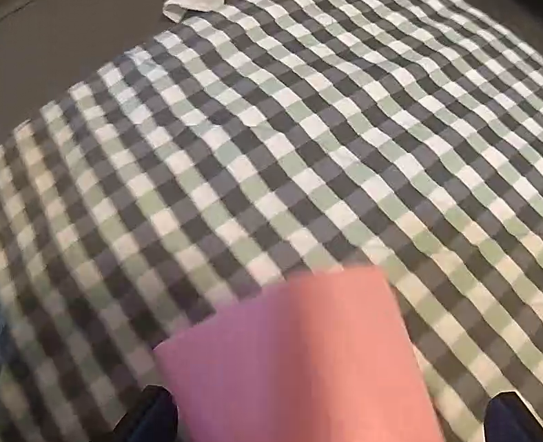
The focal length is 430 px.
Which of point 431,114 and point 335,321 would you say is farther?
point 431,114

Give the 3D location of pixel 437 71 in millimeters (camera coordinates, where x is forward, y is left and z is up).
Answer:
(198, -82, 79)

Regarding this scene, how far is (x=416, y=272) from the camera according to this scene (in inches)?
5.88

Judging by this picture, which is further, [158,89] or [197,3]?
[197,3]

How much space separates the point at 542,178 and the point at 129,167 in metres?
0.185

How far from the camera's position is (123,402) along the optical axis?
135 millimetres

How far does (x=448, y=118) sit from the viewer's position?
0.183 meters

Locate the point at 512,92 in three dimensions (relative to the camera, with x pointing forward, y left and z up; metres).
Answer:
(0.192, -0.123, 0.072)

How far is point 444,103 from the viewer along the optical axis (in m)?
0.187

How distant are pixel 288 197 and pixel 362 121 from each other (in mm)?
51

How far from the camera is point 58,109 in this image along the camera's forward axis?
0.663 ft

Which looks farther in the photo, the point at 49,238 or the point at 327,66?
the point at 327,66

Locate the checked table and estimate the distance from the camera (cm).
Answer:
[333, 122], 18.3 cm

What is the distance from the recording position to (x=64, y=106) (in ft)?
0.664

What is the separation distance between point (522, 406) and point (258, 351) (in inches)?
2.60

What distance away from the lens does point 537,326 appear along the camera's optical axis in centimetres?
13.5

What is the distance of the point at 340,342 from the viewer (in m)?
0.093
